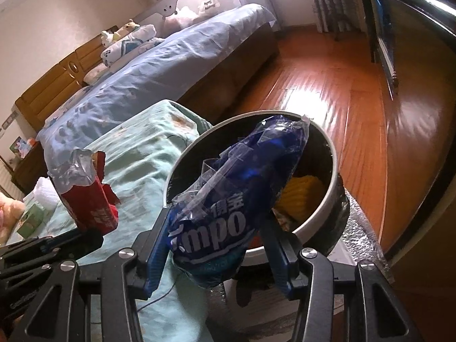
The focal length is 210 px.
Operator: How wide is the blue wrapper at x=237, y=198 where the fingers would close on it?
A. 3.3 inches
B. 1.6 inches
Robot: B. 1.6 inches
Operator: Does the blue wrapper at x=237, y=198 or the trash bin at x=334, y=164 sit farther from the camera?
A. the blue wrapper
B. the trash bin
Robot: B. the trash bin
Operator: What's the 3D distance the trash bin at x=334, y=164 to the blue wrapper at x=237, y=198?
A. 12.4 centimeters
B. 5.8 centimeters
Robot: A. 12.4 centimeters
